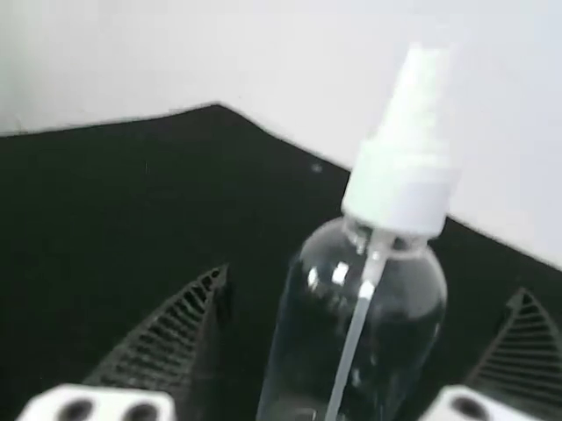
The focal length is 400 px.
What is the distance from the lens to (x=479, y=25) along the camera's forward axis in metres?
0.298

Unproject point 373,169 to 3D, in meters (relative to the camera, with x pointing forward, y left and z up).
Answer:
(0.083, -0.020, 0.007)

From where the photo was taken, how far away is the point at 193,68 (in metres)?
0.522

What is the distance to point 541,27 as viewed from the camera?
27.3 cm

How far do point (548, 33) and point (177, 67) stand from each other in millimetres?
425

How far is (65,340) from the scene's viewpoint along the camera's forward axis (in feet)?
0.575

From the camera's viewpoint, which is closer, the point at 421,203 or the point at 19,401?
the point at 421,203

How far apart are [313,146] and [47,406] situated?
0.376 metres

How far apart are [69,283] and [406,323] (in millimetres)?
177

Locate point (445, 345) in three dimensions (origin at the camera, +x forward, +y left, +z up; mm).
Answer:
(209, -89, -73)

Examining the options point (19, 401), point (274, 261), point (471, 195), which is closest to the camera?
point (19, 401)

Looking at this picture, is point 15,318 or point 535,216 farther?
point 535,216

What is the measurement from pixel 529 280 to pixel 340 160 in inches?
7.78

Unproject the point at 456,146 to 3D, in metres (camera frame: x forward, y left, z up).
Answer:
(0.336, -0.152, 0.049)

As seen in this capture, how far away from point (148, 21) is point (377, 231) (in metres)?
0.572

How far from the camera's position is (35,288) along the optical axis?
0.199 metres

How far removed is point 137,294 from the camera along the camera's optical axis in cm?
20.4

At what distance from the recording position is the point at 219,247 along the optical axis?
24.3 centimetres

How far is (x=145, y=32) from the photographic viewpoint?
0.568 metres

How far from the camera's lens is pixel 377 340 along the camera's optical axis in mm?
90

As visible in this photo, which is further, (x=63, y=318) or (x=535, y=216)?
(x=535, y=216)

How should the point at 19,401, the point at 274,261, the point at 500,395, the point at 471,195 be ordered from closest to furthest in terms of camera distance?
the point at 500,395 → the point at 19,401 → the point at 274,261 → the point at 471,195

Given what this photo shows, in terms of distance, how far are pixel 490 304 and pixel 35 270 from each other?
0.262 meters
